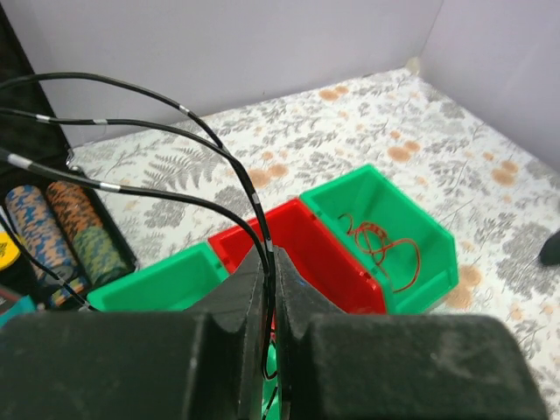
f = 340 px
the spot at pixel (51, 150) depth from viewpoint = 45.3 centimetres
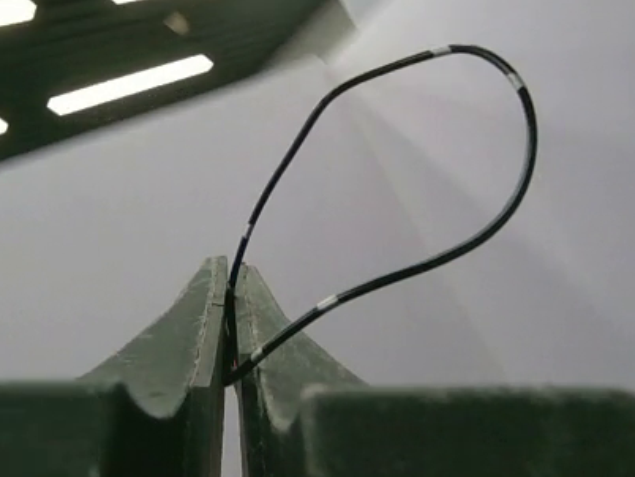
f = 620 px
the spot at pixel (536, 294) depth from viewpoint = 95.2 centimetres
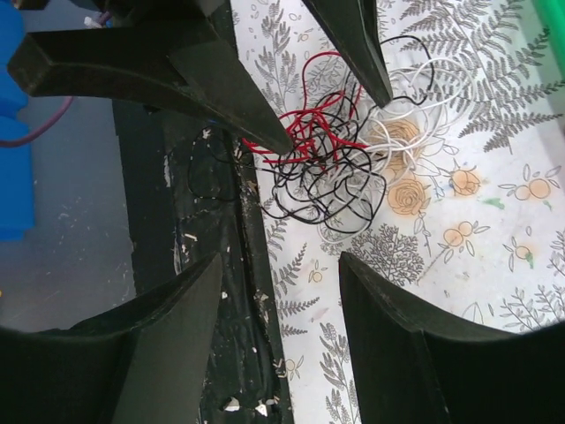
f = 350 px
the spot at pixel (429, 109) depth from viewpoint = 25.2 centimetres
